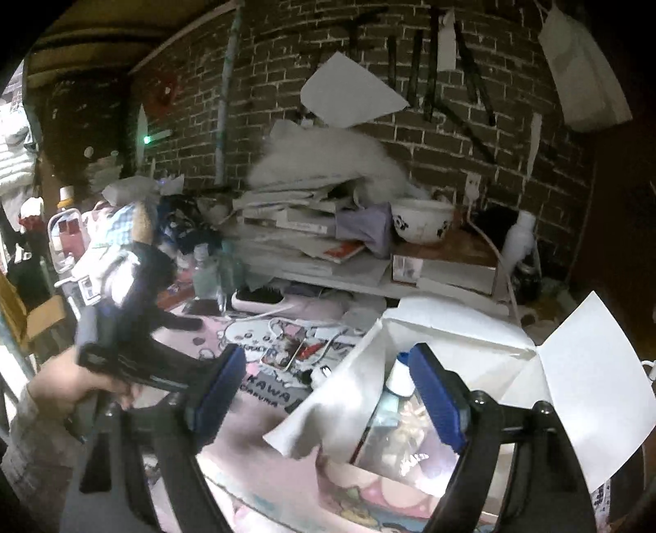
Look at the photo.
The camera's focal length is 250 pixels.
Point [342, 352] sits 36.6 cm from the camera.
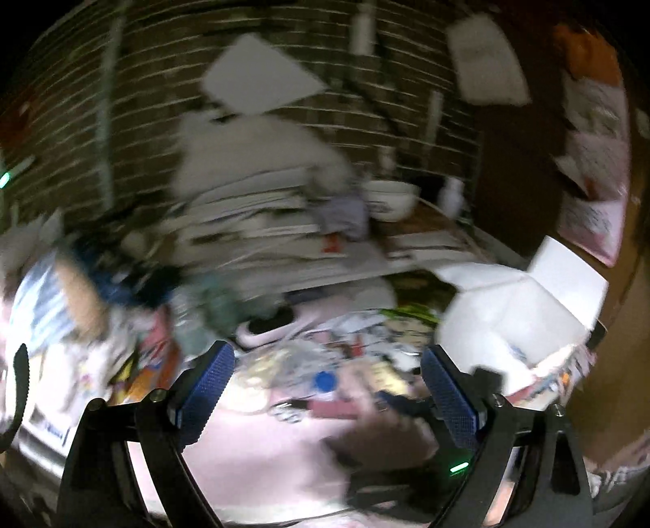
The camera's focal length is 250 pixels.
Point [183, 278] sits 35.8 cm from the camera.
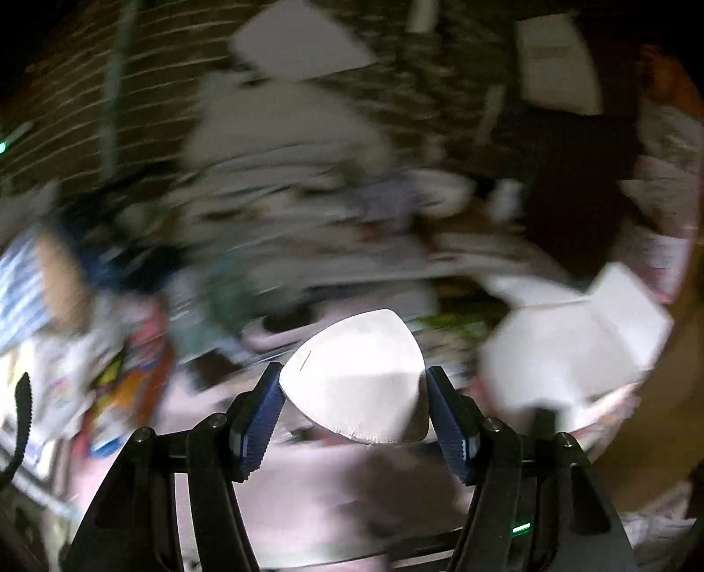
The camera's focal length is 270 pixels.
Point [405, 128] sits 55.7 cm from the camera.
